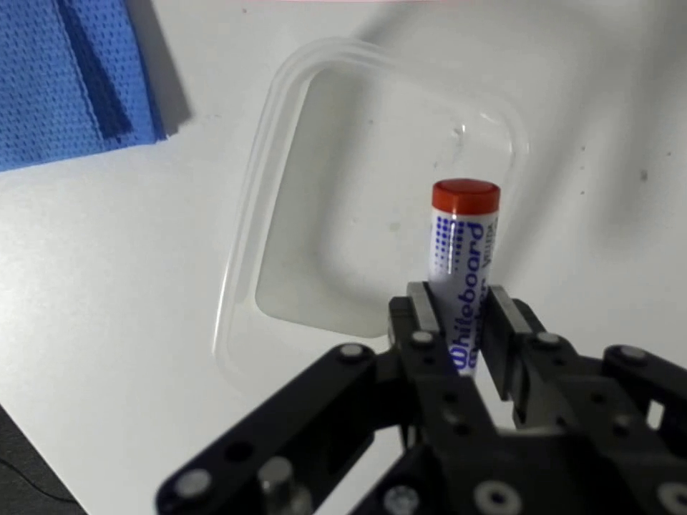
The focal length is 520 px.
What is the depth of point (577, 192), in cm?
28.5
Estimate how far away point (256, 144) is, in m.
0.259
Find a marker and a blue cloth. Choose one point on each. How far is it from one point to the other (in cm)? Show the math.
Marker: at (467, 197), depth ~ 14.5 cm
Blue cloth: at (31, 95), depth ~ 23.4 cm
Offset in the image plane ~ 18.6 cm
Depth offset = 23.4 - 14.5 = 8.9 cm
Straight-line distance = sqrt(offset in the image plane**2 + depth offset**2) = sqrt(18.6**2 + 8.9**2) = 20.6 cm
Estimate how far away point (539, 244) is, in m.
0.296
